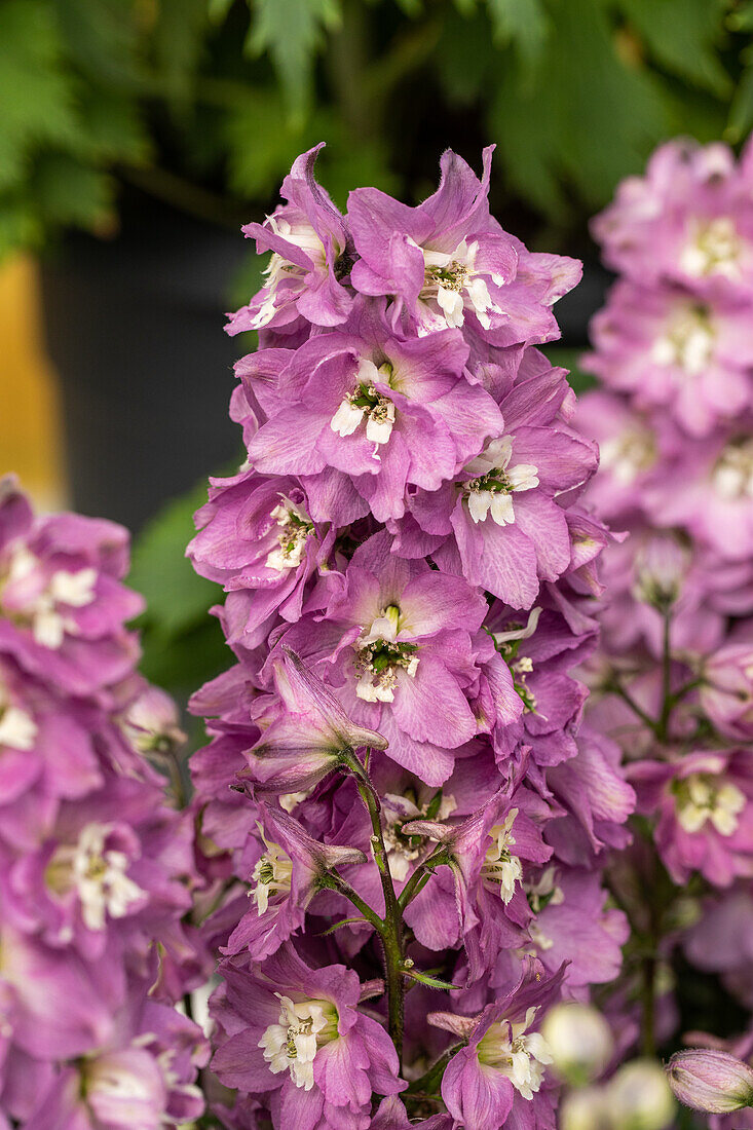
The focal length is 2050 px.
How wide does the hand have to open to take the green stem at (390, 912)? 0.4 centimetres.
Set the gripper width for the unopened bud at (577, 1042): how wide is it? 1.6 centimetres.
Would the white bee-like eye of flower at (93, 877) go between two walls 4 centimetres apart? Yes.
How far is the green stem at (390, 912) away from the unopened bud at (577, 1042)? 12.1 centimetres.
